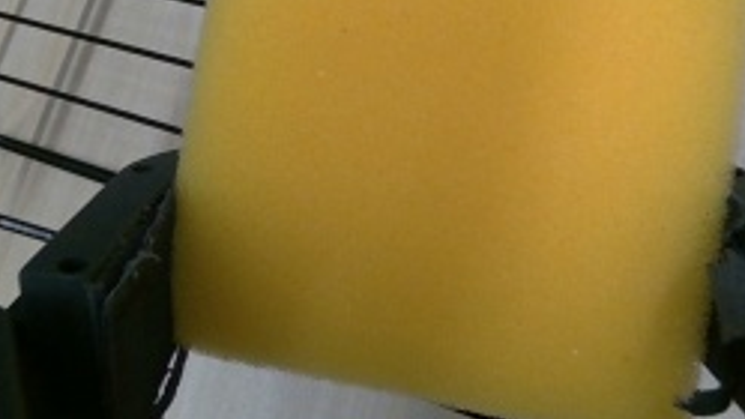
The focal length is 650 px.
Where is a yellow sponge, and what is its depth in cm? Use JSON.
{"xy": [456, 157], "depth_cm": 7.8}
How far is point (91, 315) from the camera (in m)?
0.066
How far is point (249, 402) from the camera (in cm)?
18.7
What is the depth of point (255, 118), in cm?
8.1
